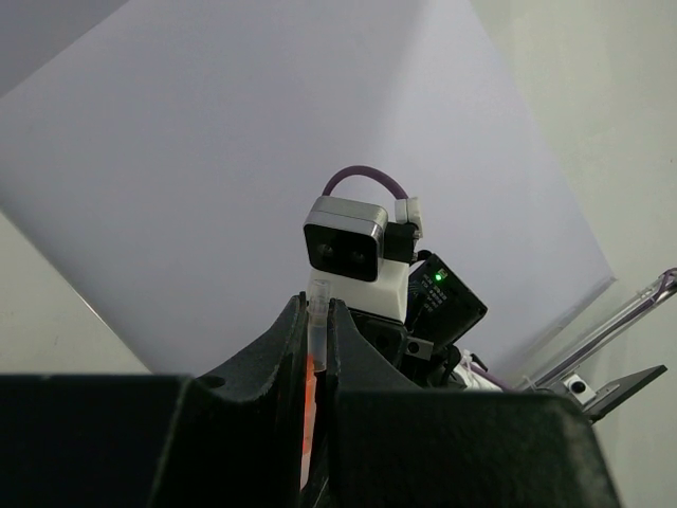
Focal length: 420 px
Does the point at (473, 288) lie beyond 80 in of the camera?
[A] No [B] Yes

A

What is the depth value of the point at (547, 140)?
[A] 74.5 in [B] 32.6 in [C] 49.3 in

B

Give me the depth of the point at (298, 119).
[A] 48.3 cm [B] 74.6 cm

B

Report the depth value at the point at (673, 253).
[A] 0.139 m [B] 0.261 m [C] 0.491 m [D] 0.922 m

D

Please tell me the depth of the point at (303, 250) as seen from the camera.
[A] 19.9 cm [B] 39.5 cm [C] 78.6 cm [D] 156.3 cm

C

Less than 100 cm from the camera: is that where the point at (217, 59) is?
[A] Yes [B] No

A

